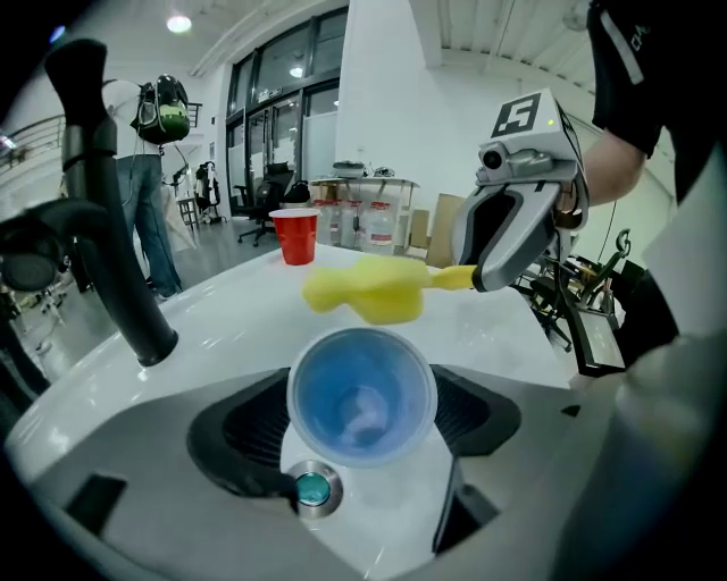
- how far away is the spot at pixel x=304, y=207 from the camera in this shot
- 6.1 ft.
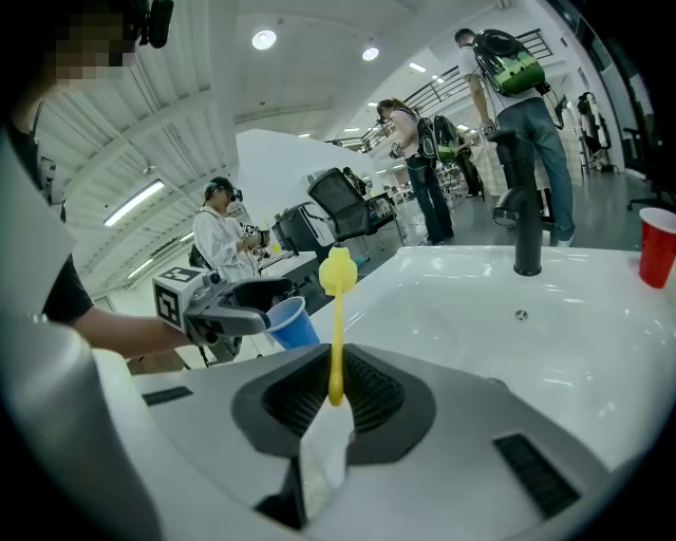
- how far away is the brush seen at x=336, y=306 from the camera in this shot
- 0.4 ft.
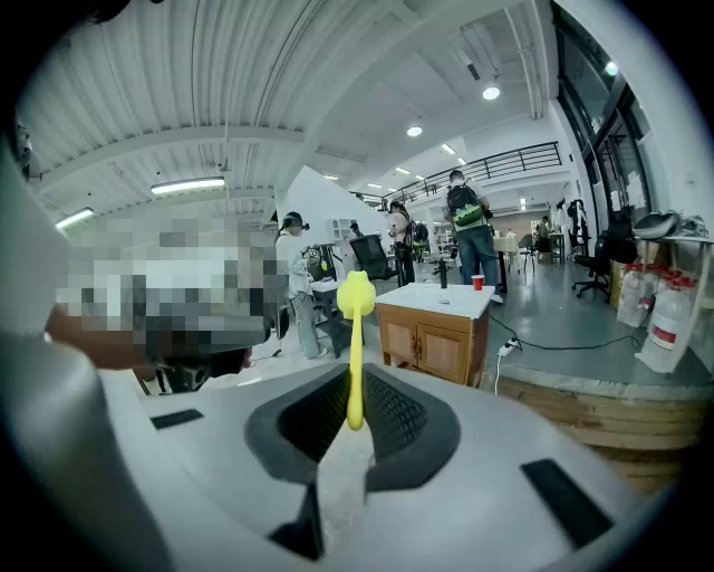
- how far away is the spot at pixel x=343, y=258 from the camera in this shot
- 12.5 ft.
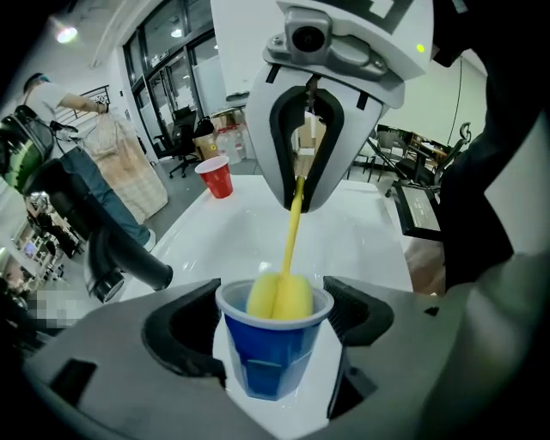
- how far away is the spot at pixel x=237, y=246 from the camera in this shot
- 0.7 ft.
